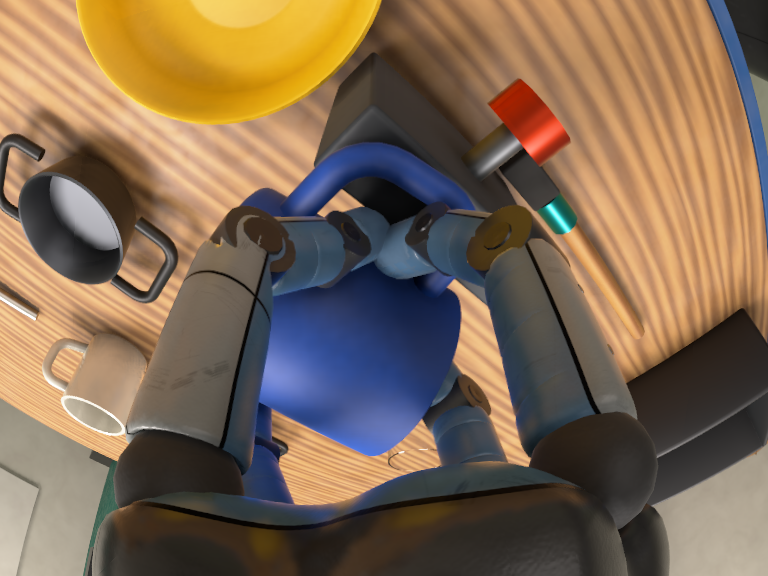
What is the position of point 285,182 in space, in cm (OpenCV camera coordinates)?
(-6.4, -6.9, 24.7)

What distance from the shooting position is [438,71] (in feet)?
0.66

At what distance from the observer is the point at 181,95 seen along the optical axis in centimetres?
16.8

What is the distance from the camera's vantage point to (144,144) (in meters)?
0.22

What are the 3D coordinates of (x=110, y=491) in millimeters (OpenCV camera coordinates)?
(-1479, 1100, 1588)

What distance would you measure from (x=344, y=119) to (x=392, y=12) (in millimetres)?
102

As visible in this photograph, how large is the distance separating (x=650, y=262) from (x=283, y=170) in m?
0.31

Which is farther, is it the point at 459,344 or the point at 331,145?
the point at 459,344

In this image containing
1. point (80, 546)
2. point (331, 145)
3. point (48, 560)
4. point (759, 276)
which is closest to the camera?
point (331, 145)

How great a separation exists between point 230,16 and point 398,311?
18.0 centimetres

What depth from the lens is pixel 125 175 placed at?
0.764 feet

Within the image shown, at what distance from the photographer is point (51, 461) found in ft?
7.12

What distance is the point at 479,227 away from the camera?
88 mm

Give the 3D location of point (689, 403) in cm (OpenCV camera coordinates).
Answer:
(35.6, 13.4, 35.2)

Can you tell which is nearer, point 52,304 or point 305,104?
point 305,104

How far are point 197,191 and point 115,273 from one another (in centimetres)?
8.8

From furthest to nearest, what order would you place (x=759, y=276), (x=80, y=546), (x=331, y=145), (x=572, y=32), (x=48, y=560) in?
(x=80, y=546) → (x=48, y=560) → (x=759, y=276) → (x=572, y=32) → (x=331, y=145)

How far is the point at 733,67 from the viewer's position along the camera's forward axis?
17.2 cm

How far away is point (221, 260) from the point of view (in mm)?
68

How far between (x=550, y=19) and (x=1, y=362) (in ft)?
2.53

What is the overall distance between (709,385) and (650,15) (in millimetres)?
395

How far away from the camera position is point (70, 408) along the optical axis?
309mm

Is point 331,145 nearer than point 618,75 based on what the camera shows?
Yes
